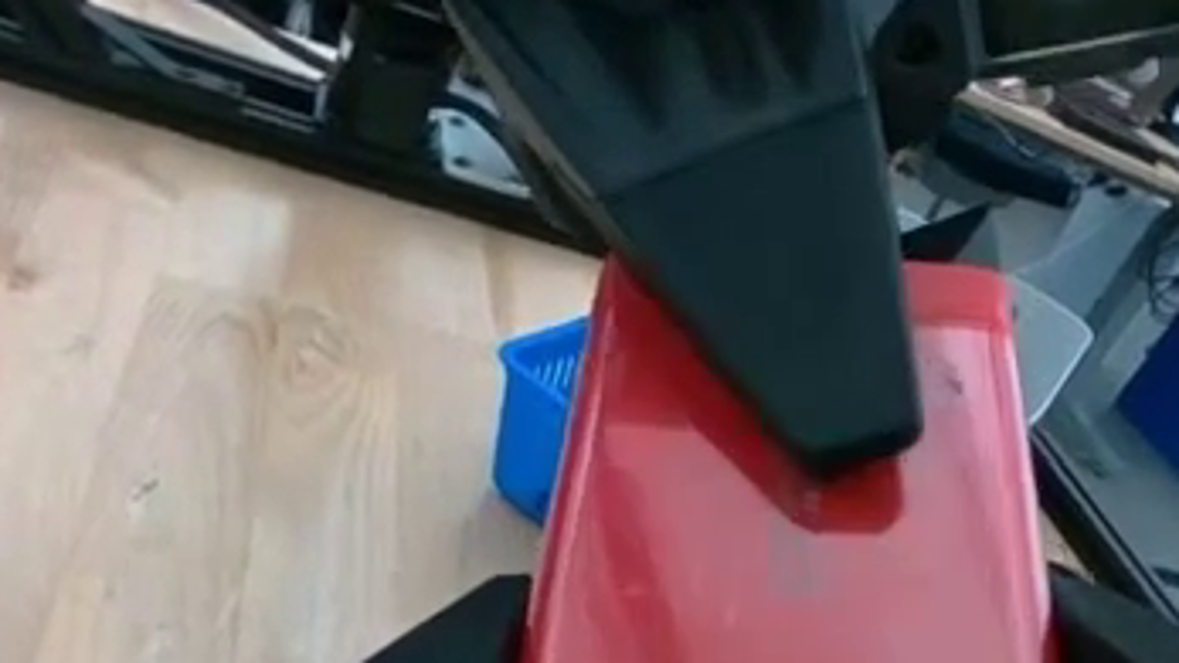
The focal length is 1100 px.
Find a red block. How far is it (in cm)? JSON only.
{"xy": [800, 576], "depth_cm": 9.3}
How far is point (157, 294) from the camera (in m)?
0.405
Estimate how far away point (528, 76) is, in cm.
11.6
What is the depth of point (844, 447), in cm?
9.7
